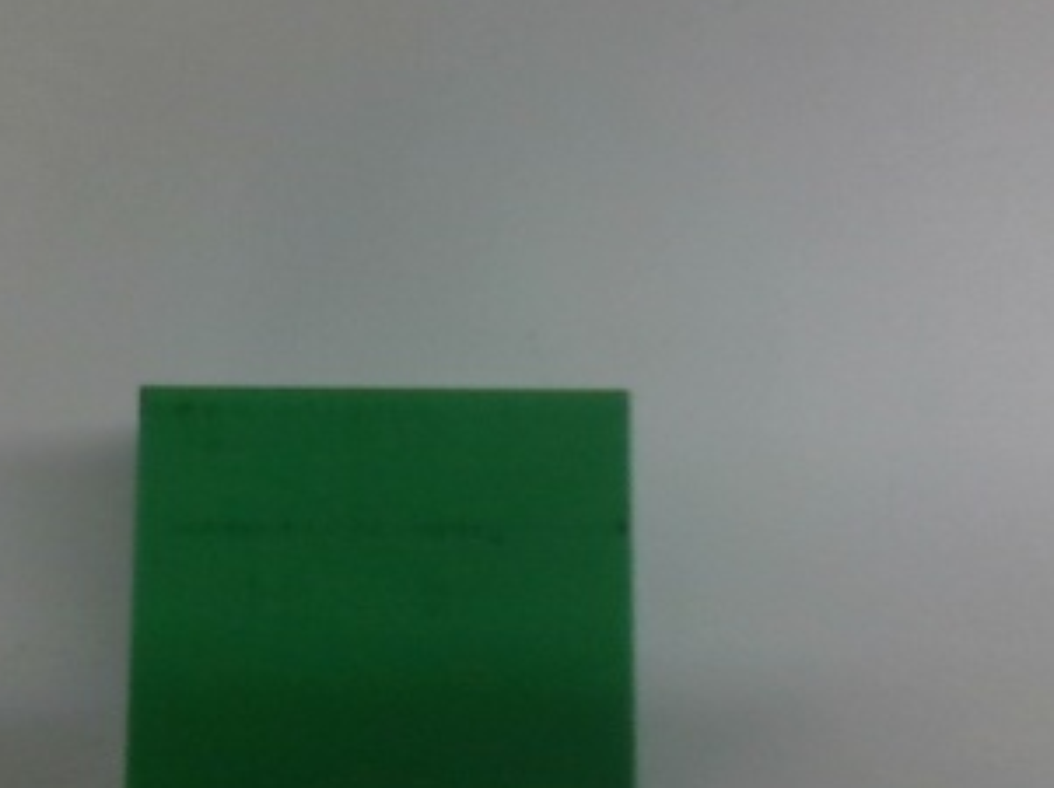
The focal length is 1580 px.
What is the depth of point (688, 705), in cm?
19.4
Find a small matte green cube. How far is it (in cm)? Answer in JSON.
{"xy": [379, 691], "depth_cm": 14.3}
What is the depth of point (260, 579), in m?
0.144
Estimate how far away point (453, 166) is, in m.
0.202
